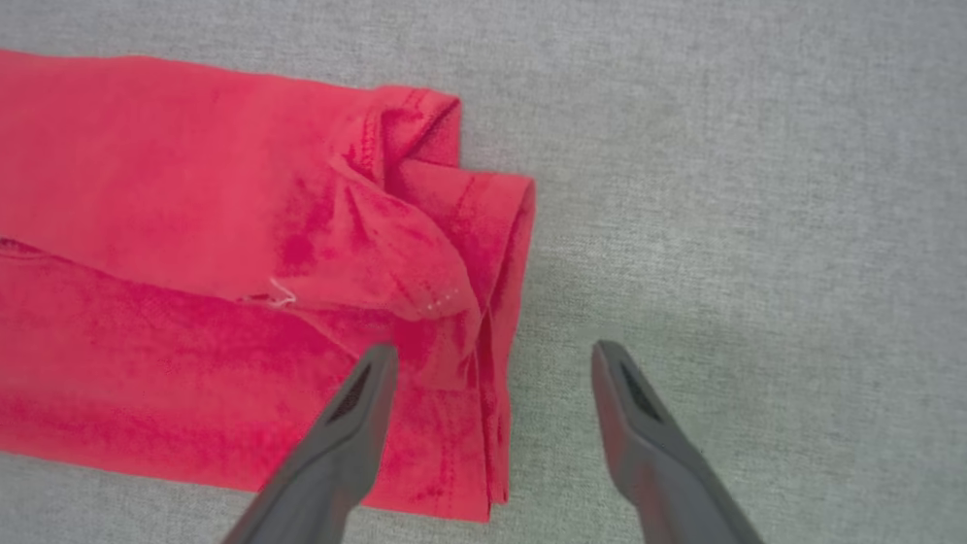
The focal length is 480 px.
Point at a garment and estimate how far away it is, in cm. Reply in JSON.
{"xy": [248, 228], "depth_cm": 15.0}
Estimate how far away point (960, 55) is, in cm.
17.7
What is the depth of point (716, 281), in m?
0.166
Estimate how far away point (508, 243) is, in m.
0.152
